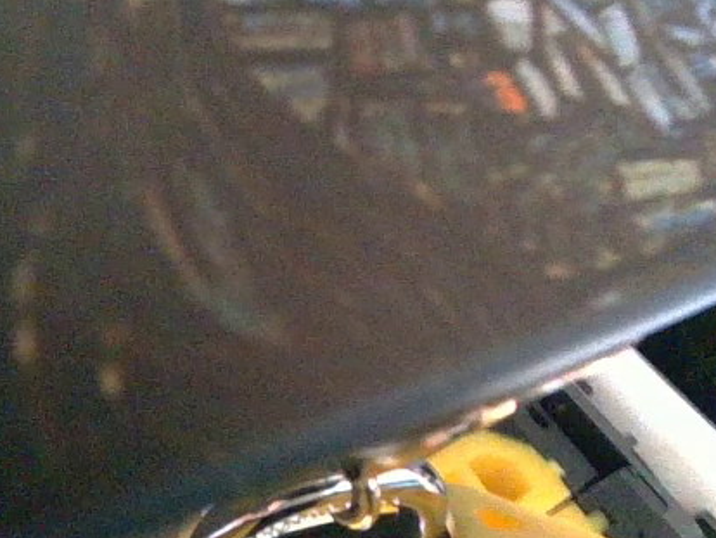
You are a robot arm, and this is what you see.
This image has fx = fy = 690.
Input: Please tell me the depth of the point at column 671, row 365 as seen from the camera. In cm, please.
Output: I'd estimate 13.7 cm.
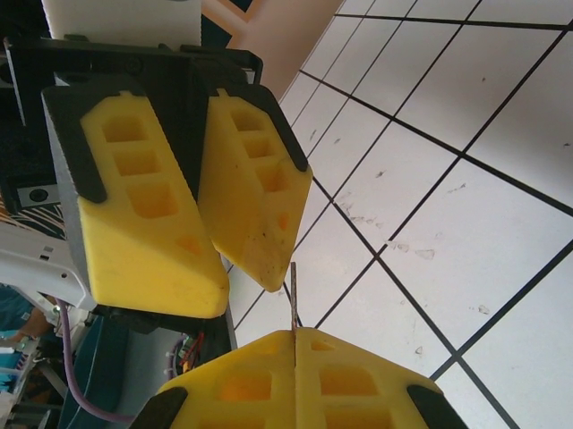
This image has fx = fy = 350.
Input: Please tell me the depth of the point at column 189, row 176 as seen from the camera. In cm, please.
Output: I'd estimate 14.0 cm.
